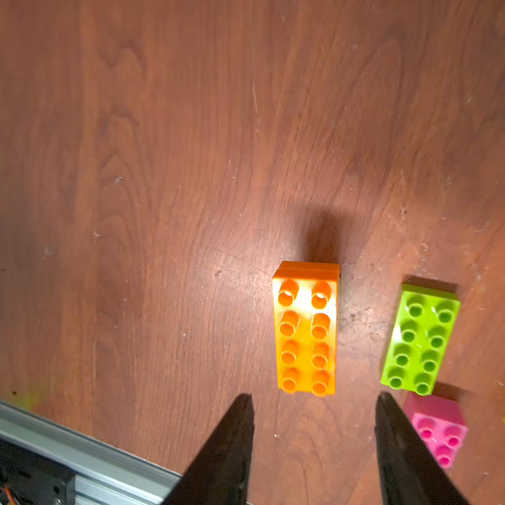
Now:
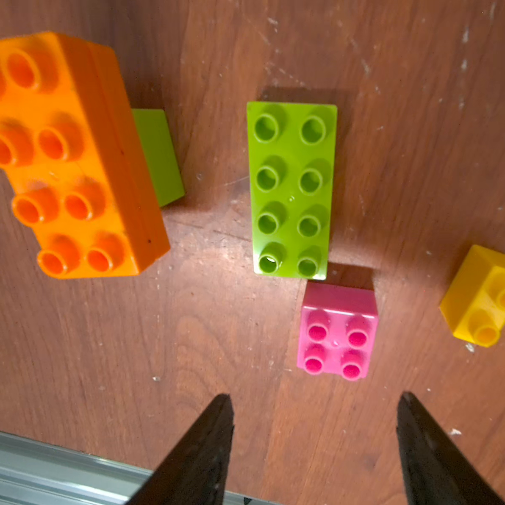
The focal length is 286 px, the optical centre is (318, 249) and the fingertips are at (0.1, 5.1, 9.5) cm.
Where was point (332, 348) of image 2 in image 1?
[431, 442]
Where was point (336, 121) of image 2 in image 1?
[458, 309]
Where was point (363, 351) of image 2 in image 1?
[453, 448]
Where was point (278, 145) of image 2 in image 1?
[420, 319]
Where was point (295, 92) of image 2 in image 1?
[429, 282]
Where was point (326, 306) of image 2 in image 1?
[431, 414]
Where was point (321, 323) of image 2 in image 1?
[429, 427]
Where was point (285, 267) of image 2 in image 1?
[406, 384]
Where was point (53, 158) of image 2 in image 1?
[316, 337]
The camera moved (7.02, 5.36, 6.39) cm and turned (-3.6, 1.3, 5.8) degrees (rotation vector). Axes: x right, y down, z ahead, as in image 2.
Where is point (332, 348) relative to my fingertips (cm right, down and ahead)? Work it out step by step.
Same point in image 1: (431, 442)
Lens distortion: small
With the camera's turn undone = (431, 442) rotated by (3.6, -1.3, -5.8) degrees = (437, 404)
Shift in x = 437 - 332 = 105 px
Pixels from centre = 437 - 318 = 119 px
Depth = (focal length × move right - pixels from centre × move ahead) / shift = (286 × 7.02 - 119 × 6.39) / 105 = (2007.72 - 760.41) / 105 = 1247.31 / 105 = 11.9 cm
Right of the camera ≈ 0.6 cm
Down from the camera ≈ 3.8 cm
From the fingertips = (right, down, depth) - fingertips = (0.6, 3.8, 11.9) - (0.1, 5.1, 9.5) = (0.5, -1.3, 2.4) cm
Between the fingers? no
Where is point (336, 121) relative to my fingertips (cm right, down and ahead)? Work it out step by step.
Same point in image 1: (458, 309)
Lens distortion: small, but non-square pixels can throw off triangulation
Depth by eye ≈ 9.7 cm
Right of the camera ≈ 0.6 cm
Down from the camera ≈ -4.0 cm
From the fingertips = (right, down, depth) - fingertips = (0.6, -4.0, 9.7) - (0.1, 5.1, 9.5) = (0.5, -9.1, 0.2) cm
Between the fingers? no
